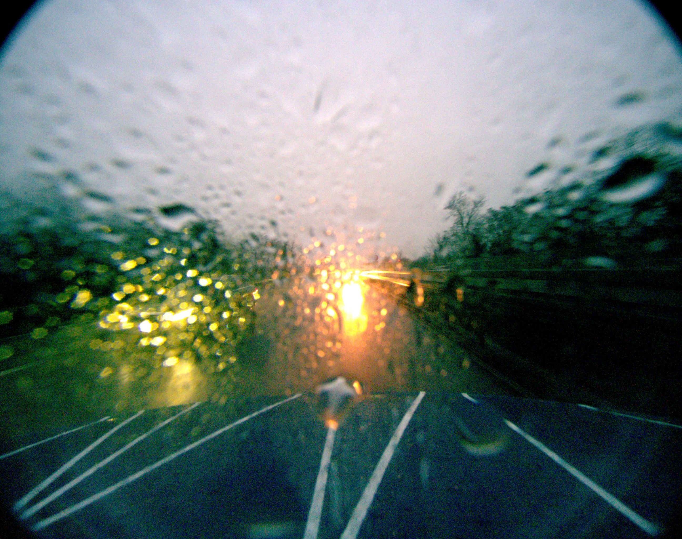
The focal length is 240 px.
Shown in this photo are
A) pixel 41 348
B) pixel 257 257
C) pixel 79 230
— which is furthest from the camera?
pixel 257 257

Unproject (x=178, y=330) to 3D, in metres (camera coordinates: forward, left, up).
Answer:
(5.33, 3.65, -1.31)

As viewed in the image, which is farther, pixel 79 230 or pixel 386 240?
pixel 386 240

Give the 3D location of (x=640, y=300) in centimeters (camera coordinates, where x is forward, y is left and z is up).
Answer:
(289, -361, -34)

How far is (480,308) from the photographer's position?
5.93m

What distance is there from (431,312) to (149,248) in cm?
1757

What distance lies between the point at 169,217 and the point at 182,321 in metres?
19.9

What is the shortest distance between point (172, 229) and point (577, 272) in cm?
3341

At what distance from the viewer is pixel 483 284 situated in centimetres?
613

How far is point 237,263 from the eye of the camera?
2995 centimetres

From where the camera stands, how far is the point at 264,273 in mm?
39178

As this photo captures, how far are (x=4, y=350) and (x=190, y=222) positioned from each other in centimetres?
1625

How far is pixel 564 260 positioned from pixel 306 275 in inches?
1926

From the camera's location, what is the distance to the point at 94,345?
6.04 metres

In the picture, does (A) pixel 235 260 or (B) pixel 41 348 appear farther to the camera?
(A) pixel 235 260

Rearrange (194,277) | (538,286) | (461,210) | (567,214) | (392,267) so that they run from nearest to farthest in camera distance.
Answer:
(538,286) → (194,277) → (567,214) → (461,210) → (392,267)

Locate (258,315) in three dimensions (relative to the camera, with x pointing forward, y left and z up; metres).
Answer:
(9.17, 3.22, -1.67)

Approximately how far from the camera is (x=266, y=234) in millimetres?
42268

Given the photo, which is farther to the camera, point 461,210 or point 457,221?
point 457,221

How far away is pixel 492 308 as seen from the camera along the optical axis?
5491 millimetres

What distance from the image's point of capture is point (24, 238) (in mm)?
10161

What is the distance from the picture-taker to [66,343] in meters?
6.35

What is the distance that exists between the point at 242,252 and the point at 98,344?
28.2 m
